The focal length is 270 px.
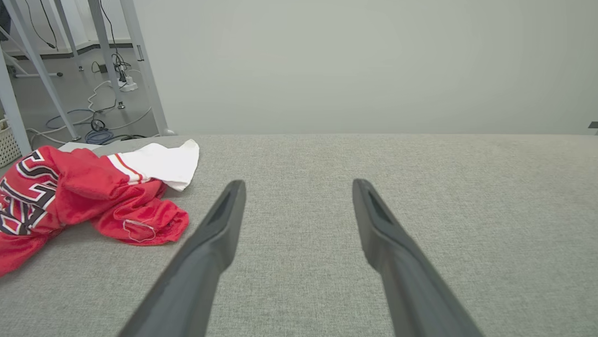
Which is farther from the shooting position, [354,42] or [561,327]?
[354,42]

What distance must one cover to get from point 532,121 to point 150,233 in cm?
88.4

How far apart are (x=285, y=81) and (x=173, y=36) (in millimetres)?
265

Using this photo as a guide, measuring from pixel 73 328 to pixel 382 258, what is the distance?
250 millimetres

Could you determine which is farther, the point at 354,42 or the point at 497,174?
the point at 354,42

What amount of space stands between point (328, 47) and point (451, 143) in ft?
1.07

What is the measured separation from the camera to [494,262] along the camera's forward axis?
0.804ft

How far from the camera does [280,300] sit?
215 millimetres

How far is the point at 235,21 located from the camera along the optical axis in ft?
1.84

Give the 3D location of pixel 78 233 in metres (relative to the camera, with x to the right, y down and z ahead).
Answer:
(-0.231, 0.068, 0.266)

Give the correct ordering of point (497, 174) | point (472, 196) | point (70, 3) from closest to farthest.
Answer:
point (472, 196), point (497, 174), point (70, 3)

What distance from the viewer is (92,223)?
0.833 feet

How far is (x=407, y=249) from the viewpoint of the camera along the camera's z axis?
7.4 cm

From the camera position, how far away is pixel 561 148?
437mm

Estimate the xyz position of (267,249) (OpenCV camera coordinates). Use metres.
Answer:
(-0.029, 0.076, 0.253)

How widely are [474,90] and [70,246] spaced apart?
802 mm

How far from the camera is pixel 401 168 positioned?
36.1 cm

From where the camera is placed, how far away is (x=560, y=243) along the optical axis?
0.26 meters

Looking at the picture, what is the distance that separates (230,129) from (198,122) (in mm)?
85

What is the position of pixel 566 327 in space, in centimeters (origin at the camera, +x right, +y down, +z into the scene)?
(20.5, 12.2, 20.1)

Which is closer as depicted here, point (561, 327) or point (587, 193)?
point (561, 327)

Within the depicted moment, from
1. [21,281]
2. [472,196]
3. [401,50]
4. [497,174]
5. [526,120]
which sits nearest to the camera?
[21,281]

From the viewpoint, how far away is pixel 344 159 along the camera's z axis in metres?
0.38
